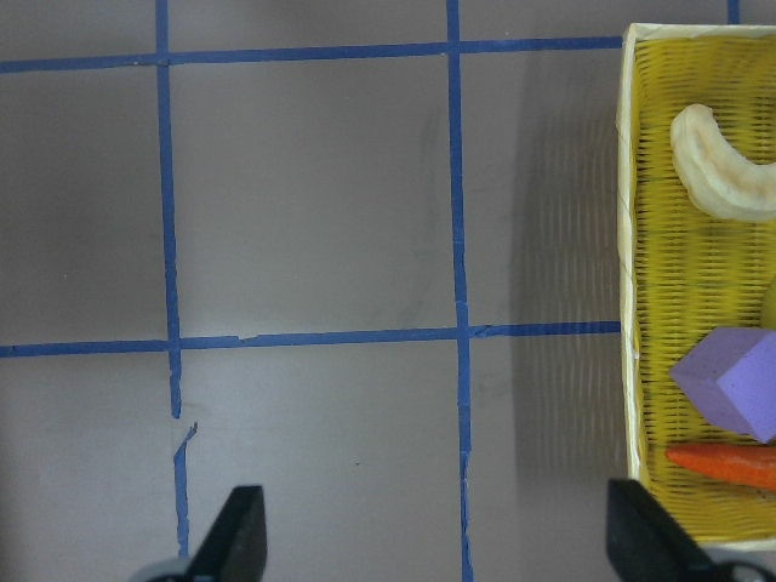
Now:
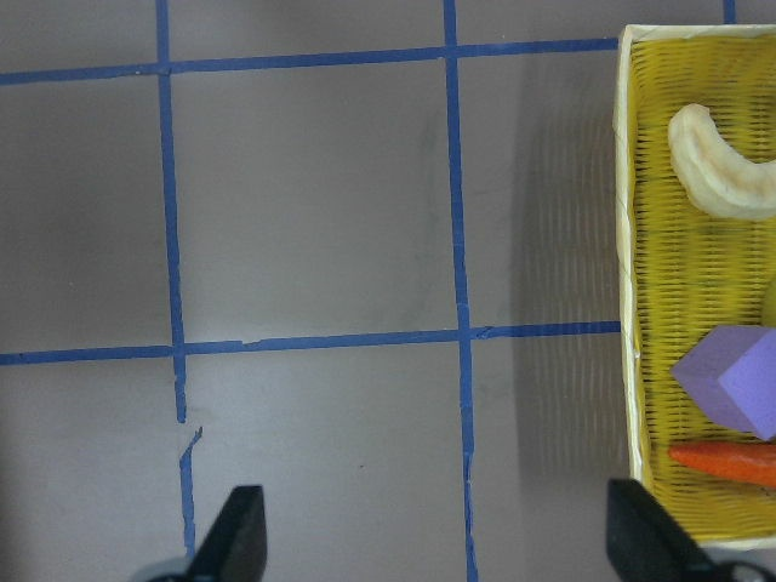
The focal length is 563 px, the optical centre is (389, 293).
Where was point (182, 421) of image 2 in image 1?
[177, 416]
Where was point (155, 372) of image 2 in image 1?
[150, 367]
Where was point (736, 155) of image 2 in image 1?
[738, 156]
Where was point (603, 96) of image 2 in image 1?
[605, 95]
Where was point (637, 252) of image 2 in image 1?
[637, 253]
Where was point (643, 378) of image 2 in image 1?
[641, 379]
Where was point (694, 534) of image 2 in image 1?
[692, 535]
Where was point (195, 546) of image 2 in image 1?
[190, 543]
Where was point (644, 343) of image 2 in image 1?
[643, 344]
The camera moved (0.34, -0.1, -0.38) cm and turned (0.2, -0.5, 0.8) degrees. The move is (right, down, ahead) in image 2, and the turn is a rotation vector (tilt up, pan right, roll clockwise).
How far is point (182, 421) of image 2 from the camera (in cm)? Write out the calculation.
Same point in image 1: (177, 416)
Lens distortion: small
Without the rotation = (177, 416) rotated by (-0.2, 0.5, -0.8) degrees = (184, 421)
Disparity in x = 184 - 182 = 2 px, too small to triangulate
Estimated depth ≈ 48.5 cm
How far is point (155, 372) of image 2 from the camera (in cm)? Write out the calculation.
Same point in image 1: (150, 367)
Lens distortion: small
Without the rotation = (150, 367) rotated by (-0.2, 0.5, -0.8) degrees = (157, 372)
Disparity in x = 157 - 155 = 2 px, too small to triangulate
Estimated depth ≈ 48.4 cm
